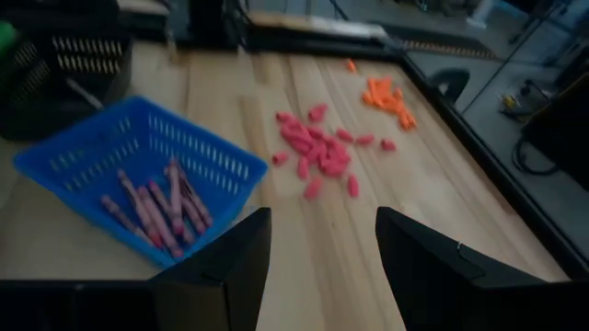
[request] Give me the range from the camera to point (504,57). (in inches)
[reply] 129.3
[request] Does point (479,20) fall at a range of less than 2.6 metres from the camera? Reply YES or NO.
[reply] NO
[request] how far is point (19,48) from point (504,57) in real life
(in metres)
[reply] 4.090
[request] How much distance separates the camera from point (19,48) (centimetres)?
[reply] 31.8
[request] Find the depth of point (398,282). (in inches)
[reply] 3.4
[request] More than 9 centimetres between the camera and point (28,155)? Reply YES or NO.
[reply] YES
